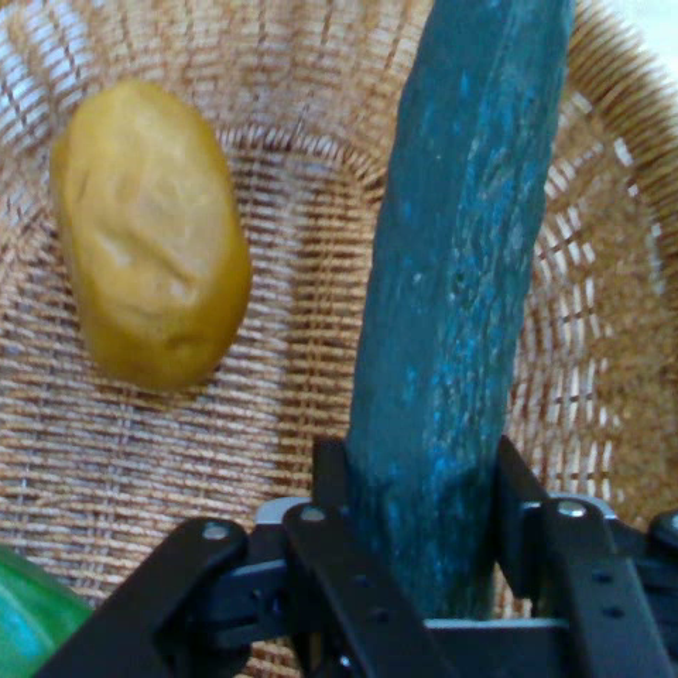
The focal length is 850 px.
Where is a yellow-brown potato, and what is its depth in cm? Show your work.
Pixel: (157, 253)
Opposite edges: (117, 84), (186, 384)
Size in pixels = √((186 - 117)² + (384 - 84)²) = 308 px
True size ≈ 8.8 cm
Depth = focal length · true size / size in pixels = 850 · 8.8 / 308 = 24.3 cm
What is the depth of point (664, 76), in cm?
21.9
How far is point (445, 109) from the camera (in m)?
0.15
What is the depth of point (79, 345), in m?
0.29
